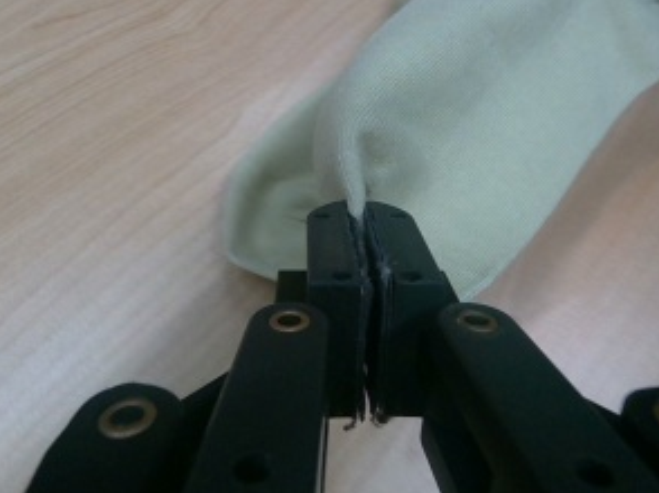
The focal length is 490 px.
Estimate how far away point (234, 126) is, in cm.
19.7
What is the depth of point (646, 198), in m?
0.195
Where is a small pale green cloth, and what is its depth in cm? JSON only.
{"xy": [370, 146], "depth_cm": 12.3}
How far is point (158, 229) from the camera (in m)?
0.176
